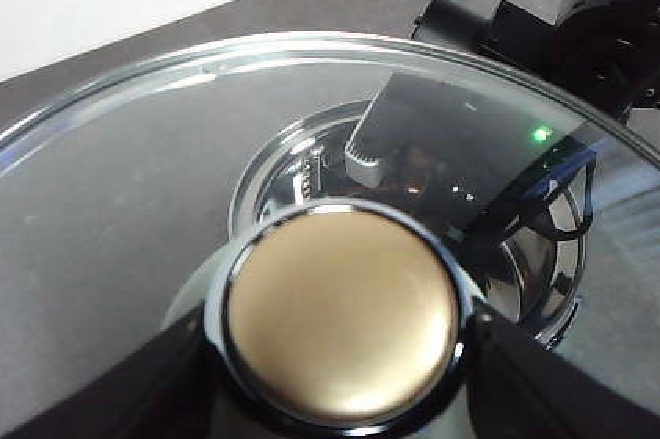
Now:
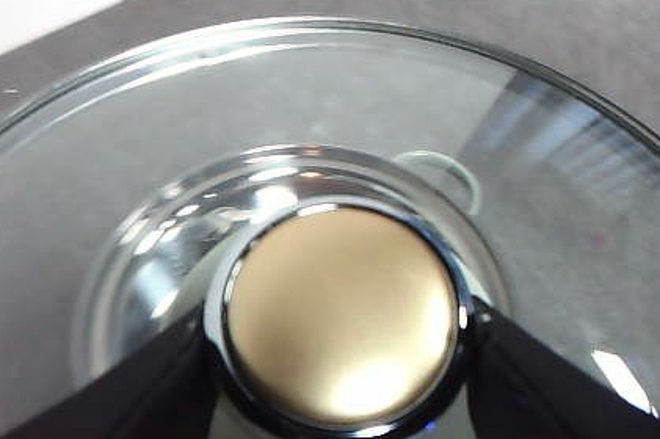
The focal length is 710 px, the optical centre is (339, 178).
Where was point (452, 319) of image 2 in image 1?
moved
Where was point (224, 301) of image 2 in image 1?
moved
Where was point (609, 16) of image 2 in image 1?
out of view
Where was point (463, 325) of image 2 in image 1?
on the gripper
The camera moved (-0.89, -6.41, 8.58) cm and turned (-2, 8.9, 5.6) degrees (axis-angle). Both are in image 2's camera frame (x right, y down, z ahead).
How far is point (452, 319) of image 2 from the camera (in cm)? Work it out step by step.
In image 1: it moved, so can't triangulate
Estimated depth ~ 10.8 cm
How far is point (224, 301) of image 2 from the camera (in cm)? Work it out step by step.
In image 1: it moved, so can't triangulate
Estimated depth ~ 10.9 cm
